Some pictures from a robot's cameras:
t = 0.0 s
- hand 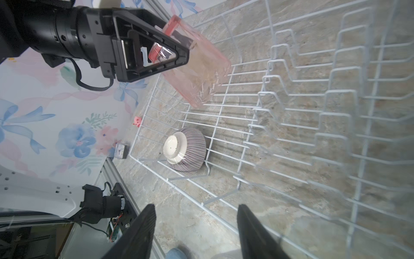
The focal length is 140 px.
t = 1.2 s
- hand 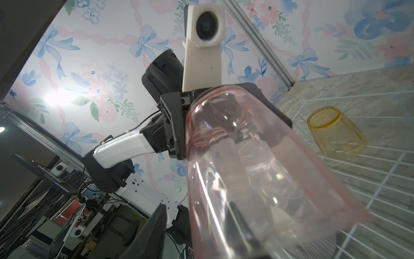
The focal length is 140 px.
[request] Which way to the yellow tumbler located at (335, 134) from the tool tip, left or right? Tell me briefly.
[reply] Looks like right.
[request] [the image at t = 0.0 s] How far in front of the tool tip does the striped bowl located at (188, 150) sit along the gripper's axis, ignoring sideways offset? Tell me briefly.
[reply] Estimated 19.5 cm.
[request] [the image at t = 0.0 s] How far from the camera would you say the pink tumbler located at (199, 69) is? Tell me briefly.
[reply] Somewhere near 19.2 cm.
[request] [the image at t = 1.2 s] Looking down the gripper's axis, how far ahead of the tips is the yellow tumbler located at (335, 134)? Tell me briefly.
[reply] Approximately 19.7 cm.
